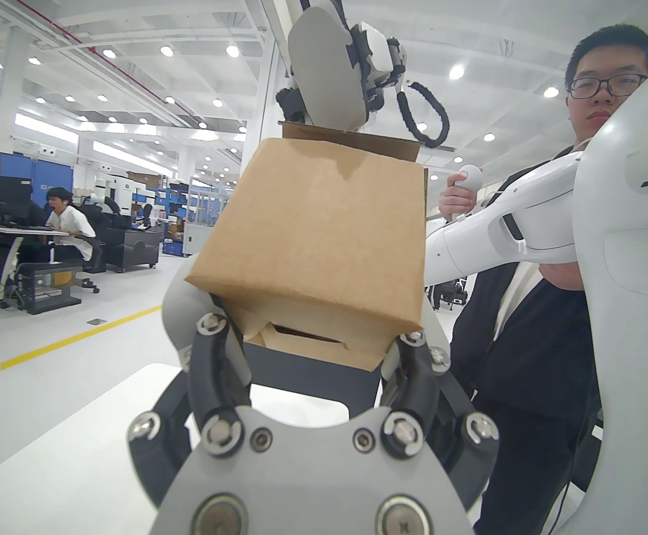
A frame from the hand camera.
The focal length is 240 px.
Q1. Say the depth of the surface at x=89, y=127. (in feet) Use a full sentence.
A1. The depth at the surface at x=89, y=127 is 17.7 ft.

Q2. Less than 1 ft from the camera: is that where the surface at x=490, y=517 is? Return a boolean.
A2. false

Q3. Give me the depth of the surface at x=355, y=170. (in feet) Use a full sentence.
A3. The depth of the surface at x=355, y=170 is 0.4 ft.

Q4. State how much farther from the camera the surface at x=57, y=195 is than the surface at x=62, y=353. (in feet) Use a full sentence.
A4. Relative to the surface at x=62, y=353, the surface at x=57, y=195 is further back by 2.6 ft.

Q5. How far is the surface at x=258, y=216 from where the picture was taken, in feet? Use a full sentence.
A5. The estimated depth of the surface at x=258, y=216 from the camera is 0.3 ft.

